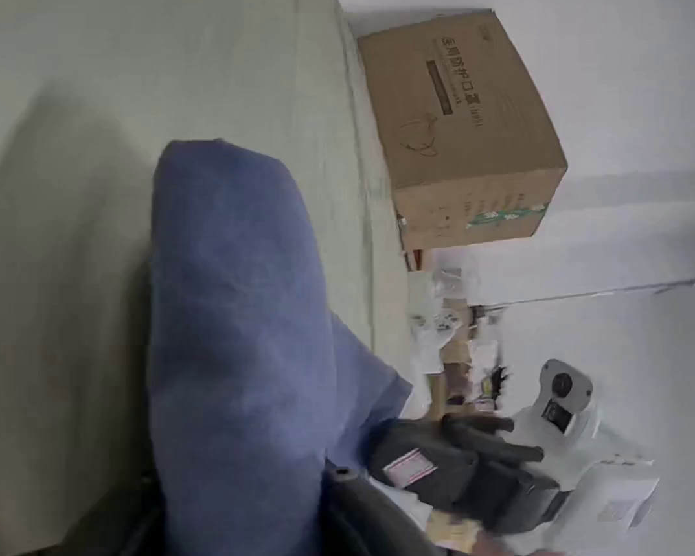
larger camera distance the point at 439,262 or the point at 213,81 = point at 439,262
the point at 190,76 range from camera (centimetres) = 14.0
farther from viewpoint the point at 530,64 vs the point at 370,203 = point at 530,64
the point at 174,541 camera depth (centimetres) = 6.1
